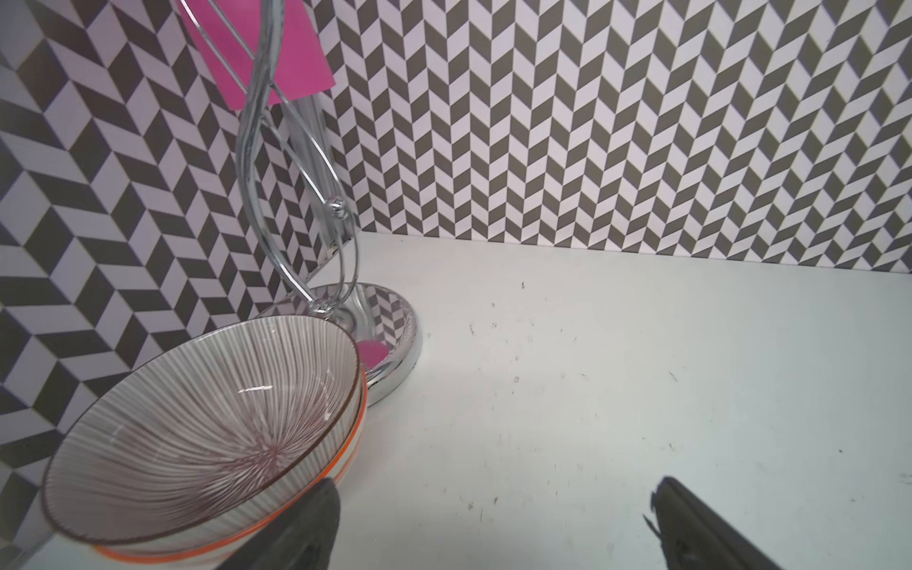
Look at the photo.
The left/right gap between the gripper fingers and the striped bowl at [163, 444] measures 0.21 m left.
The camera sees the striped bowl at [163, 444] at a depth of 0.21 m.
